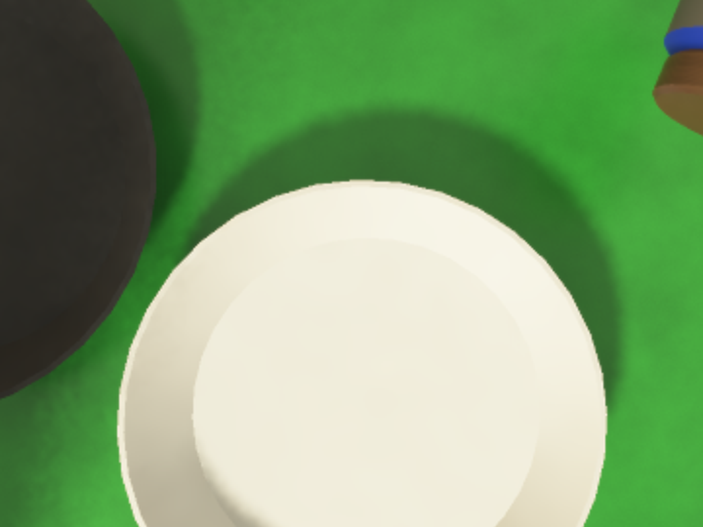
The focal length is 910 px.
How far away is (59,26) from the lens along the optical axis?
19.20 inches

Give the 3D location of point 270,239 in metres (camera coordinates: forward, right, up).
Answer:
(0.474, -0.041, 0.012)

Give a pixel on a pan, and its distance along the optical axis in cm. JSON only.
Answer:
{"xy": [356, 432], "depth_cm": 49.1}

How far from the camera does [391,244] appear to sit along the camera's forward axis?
0.490 m

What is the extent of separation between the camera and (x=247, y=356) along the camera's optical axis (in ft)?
1.620

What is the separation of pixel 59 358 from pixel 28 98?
0.470ft

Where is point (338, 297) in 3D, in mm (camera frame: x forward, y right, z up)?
(492, -6, -18)

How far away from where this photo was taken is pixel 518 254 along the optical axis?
1.482 ft

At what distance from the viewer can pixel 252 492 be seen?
1.618 feet

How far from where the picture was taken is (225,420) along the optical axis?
0.494 m

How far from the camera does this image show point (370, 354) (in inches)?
19.31

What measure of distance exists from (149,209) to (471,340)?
17.9 cm

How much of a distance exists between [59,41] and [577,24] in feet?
0.911

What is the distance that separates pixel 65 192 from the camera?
1.639ft
